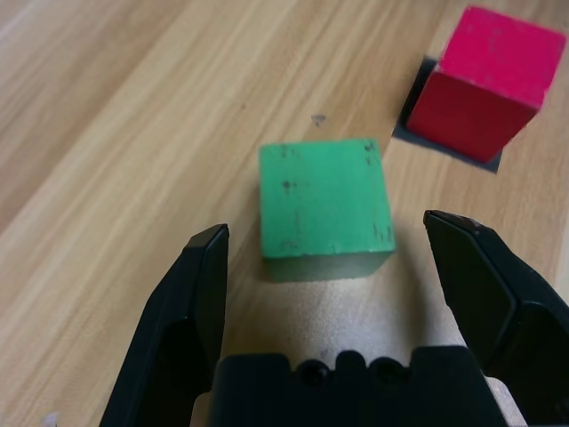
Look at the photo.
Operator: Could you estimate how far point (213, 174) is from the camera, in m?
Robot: I'd estimate 0.169 meters.
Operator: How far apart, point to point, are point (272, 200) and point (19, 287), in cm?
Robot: Approximately 11.8 centimeters.
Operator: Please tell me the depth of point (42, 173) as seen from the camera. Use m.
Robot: That's 0.169 meters.
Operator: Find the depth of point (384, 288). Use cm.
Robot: It's about 14.9 centimeters away.
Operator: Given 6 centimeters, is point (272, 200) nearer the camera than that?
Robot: No.
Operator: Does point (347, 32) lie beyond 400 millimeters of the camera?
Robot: No.
